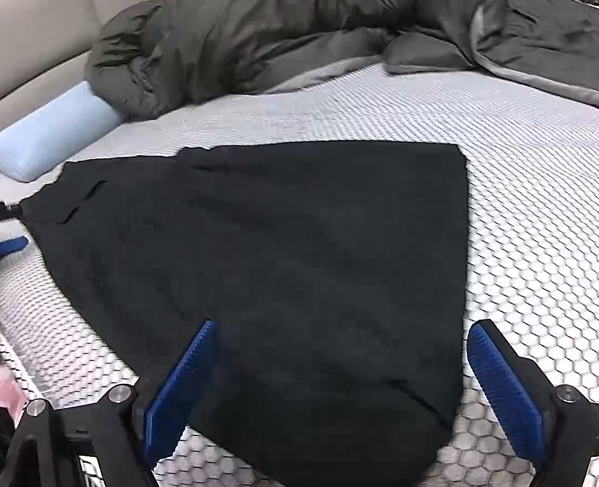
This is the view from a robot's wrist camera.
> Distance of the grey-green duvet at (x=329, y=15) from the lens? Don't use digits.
fifty-nine centimetres
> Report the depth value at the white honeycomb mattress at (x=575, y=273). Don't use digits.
seventeen centimetres
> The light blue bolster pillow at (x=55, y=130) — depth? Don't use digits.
sixty-seven centimetres
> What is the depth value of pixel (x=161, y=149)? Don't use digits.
fifty-five centimetres
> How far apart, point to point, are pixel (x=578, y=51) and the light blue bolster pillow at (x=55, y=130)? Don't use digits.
one hundred nineteen centimetres
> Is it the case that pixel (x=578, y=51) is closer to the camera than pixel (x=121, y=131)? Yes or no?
yes
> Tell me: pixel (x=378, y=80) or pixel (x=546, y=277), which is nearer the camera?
pixel (x=546, y=277)
